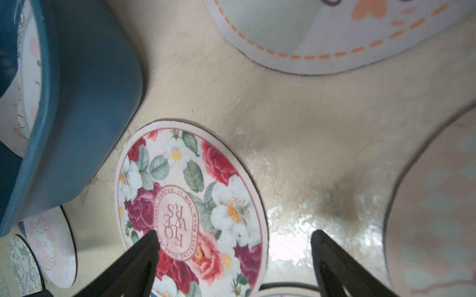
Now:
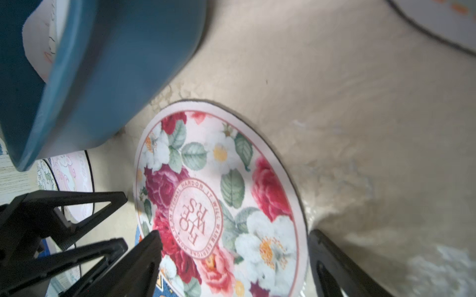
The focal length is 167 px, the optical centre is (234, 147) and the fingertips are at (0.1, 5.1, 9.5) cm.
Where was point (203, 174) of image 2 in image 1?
[170, 179]
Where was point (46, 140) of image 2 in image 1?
[25, 197]
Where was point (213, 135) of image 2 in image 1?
[167, 143]
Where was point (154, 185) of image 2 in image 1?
[135, 213]
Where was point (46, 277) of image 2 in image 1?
out of view
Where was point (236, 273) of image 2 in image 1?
[220, 248]
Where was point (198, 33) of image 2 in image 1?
[140, 89]
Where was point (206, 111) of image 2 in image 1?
[157, 128]
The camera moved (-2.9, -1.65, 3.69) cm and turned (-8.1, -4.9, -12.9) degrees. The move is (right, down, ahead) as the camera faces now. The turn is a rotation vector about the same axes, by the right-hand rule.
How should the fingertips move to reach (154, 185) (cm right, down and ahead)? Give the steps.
In image 1: (135, 213)
Lens distortion: small, but non-square pixels can throw off triangulation
Depth ≈ 17.3 cm
Right of the camera ≈ -8.4 cm
Down from the camera ≈ 3.6 cm
From the fingertips = (right, down, depth) - fingertips = (-8.4, 3.6, 17.3) - (0.1, 5.1, 9.5) = (-8.5, -1.5, 7.8) cm
Between the fingers? no
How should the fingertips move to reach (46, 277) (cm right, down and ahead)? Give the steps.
In image 1: out of view, so can't triangulate
Depth ≈ 12.6 cm
Right of the camera ≈ -14.2 cm
Down from the camera ≈ 9.2 cm
From the fingertips = (right, down, depth) - fingertips = (-14.2, 9.2, 12.6) - (0.1, 5.1, 9.5) = (-14.3, 4.1, 3.1) cm
Between the fingers? no
